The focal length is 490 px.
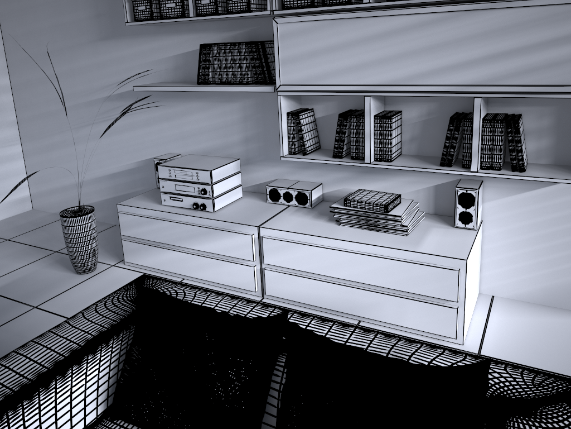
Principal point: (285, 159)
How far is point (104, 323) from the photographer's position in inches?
67.5

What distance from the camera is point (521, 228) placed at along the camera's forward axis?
267 centimetres

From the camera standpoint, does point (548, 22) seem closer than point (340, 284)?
Yes

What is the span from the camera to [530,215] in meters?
2.63

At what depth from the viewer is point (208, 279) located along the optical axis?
307 cm

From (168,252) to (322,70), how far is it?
5.02 feet

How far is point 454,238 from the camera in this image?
2523 millimetres

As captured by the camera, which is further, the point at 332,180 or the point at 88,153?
the point at 88,153

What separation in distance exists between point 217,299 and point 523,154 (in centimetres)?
160

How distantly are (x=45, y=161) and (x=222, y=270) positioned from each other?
2453 millimetres

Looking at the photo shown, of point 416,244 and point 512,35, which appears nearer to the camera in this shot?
point 512,35

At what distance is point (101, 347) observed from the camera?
5.35 feet

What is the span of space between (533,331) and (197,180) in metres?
2.03

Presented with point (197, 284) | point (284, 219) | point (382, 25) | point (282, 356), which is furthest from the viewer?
point (197, 284)

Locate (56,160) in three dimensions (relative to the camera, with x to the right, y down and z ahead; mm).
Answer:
(-2067, 3, 4428)

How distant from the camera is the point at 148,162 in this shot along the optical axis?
12.8ft

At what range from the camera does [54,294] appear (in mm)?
3081

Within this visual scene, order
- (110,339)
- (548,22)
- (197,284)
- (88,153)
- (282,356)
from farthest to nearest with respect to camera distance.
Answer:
(88,153) > (197,284) > (548,22) > (110,339) > (282,356)

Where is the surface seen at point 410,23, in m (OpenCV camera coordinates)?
(0.61, -0.66, 2.40)

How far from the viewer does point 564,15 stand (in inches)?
82.5

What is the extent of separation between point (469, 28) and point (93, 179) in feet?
10.8

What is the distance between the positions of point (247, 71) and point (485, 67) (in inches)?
54.0

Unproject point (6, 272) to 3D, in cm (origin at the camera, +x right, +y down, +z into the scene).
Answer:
(-194, 78, 342)
